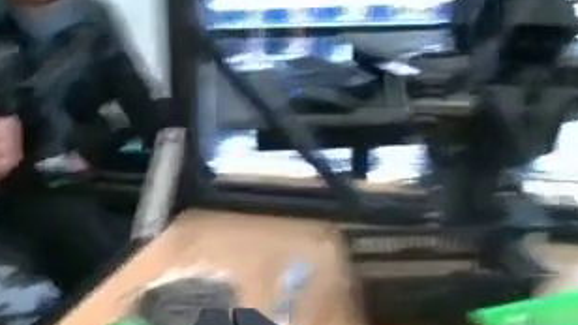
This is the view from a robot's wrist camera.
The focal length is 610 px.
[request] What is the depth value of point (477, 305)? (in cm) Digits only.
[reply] 53
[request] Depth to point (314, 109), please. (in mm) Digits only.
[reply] 1094
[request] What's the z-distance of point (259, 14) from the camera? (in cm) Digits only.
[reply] 358
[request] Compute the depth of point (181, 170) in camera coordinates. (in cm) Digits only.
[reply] 79
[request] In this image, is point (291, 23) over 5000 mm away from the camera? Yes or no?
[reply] no
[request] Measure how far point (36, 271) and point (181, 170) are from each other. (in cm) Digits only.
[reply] 86
